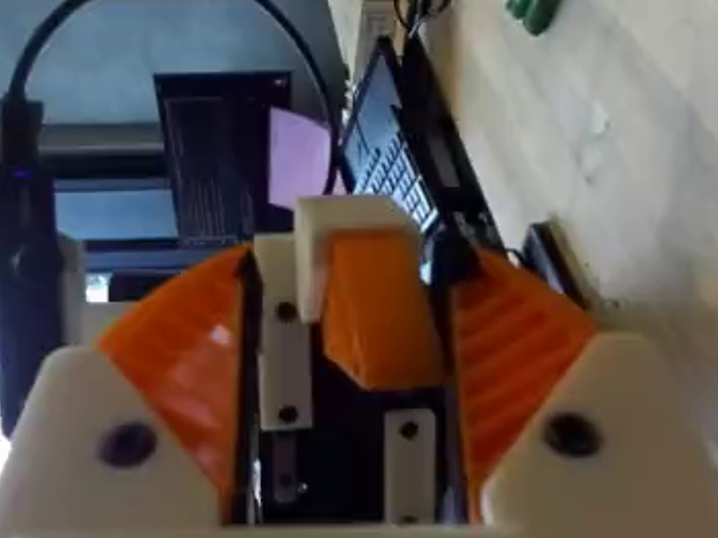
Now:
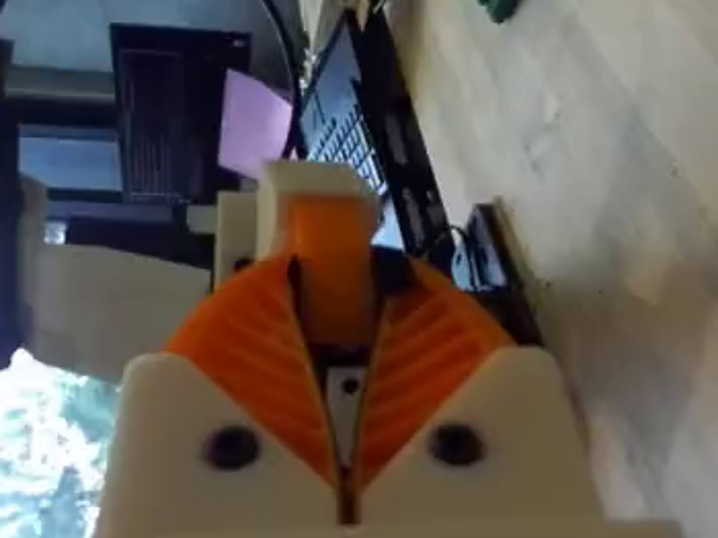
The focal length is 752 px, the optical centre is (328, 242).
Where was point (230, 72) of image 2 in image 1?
[274, 111]
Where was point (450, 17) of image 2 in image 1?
[486, 34]
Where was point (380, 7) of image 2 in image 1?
[415, 31]
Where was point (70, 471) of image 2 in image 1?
hidden
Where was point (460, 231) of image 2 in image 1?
[516, 253]
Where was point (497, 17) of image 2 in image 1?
[534, 29]
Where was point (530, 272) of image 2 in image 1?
[594, 291]
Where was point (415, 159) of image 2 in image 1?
[464, 181]
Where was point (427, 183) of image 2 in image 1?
[478, 205]
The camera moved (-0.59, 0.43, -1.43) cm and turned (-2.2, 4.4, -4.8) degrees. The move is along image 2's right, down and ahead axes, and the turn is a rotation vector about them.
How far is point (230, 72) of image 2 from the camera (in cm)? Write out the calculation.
In image 1: (274, 111)
Lens distortion: small
Corrected for the turn = (274, 111) rotated by (2.2, -4.4, 4.8) degrees = (228, 73)
Parallax in x = 228 - 230 = -2 px, too small to triangulate
Depth ~ 215.3 cm
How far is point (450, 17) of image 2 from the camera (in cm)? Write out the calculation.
In image 1: (486, 34)
Lens distortion: small
Corrected for the turn = (486, 34) rotated by (2.2, -4.4, 4.8) degrees = (446, 17)
Parallax in x = 446 - 450 = -4 px, too small to triangulate
Depth ~ 66.0 cm
